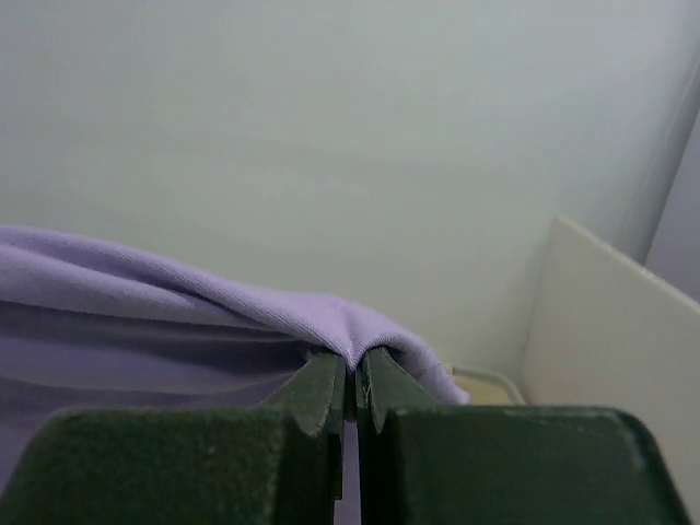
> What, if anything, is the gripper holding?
A purple cloth.
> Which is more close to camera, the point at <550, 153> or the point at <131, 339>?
the point at <131, 339>
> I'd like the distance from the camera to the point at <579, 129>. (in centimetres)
74.5 centimetres
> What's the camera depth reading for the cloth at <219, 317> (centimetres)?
12.6 centimetres
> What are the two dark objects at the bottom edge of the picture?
The gripper's fingers.
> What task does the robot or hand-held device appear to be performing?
It appears to be lifting or otherwise handling a piece of fabric.
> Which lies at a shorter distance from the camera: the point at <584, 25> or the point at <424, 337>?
the point at <584, 25>
